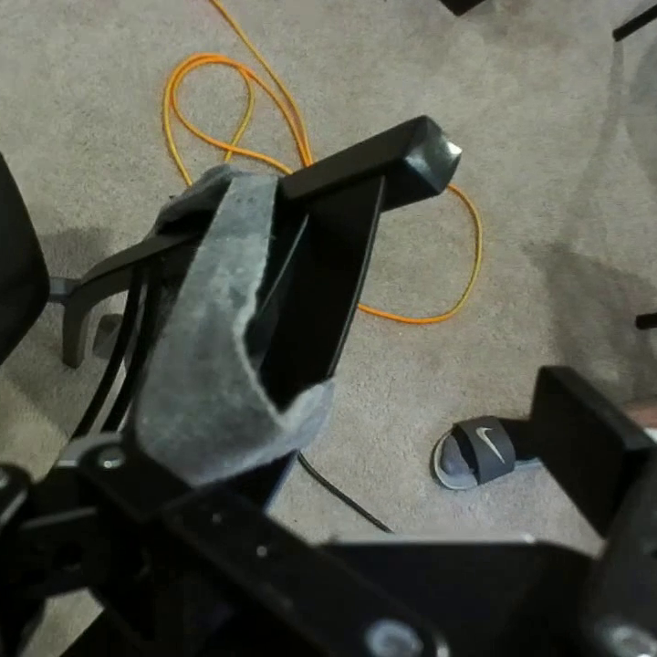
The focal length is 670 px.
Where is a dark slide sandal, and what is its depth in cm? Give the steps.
Position in the image: (476, 454)
Edges: (470, 420), (490, 480)
Size in the image = sqrt((490 - 470)^2 + (480 - 420)^2) = 63 px
True size: about 11.5 cm
Distance = focal length * true size / size in the image = 670 * 11.5 / 63 = 122.3 cm
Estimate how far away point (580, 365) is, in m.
1.430
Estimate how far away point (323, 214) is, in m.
0.314
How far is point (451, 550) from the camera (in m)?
0.096
